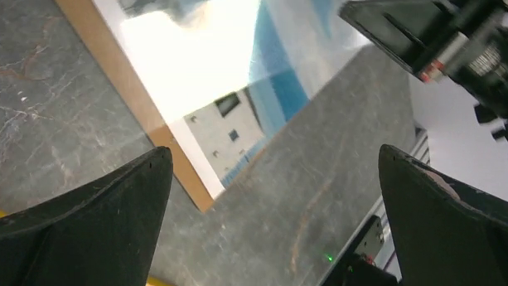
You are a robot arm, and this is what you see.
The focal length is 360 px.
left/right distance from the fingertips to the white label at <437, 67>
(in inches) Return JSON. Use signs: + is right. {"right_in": 5.4}
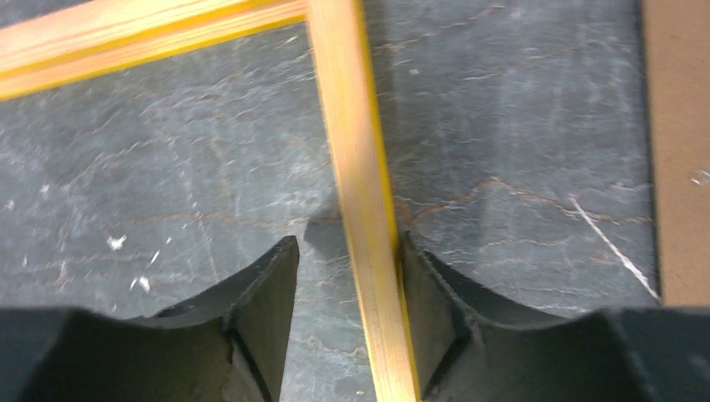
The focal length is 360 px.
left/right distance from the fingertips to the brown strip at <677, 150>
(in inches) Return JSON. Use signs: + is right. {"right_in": 4.4}
